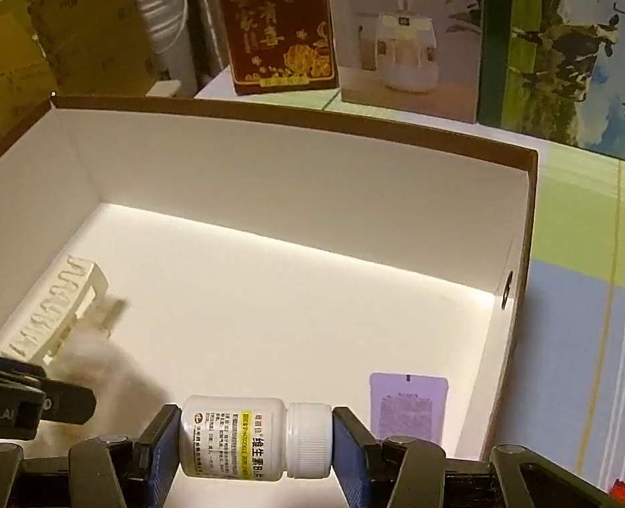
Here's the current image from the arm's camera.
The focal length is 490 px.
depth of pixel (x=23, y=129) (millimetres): 320
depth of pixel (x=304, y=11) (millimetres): 438
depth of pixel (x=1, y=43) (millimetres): 831
